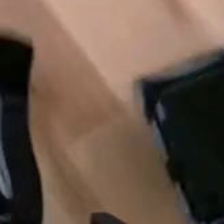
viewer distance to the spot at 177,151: 17.1 cm.
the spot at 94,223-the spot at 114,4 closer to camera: The spot at 94,223.
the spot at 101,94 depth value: 18.5 cm.
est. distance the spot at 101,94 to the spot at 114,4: 3.7 cm.
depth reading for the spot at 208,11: 19.2 cm.
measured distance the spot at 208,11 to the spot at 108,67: 4.4 cm.
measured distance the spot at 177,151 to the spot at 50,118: 5.1 cm.
